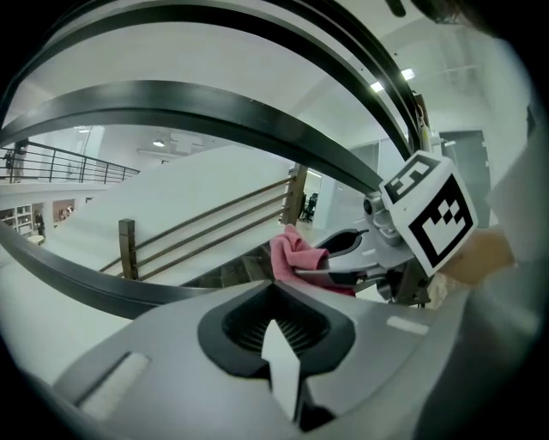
| the spot at pixel (172, 168) distance from viewpoint | 1.1 metres. |
| true distance the spot at pixel (261, 275) to the spot at pixel (286, 198) | 1.0 metres. |
| the spot at pixel (200, 230)/the spot at pixel (192, 143) farther from lens | The spot at pixel (192, 143). |
| the spot at pixel (221, 264) z-depth | 1.4 metres. |
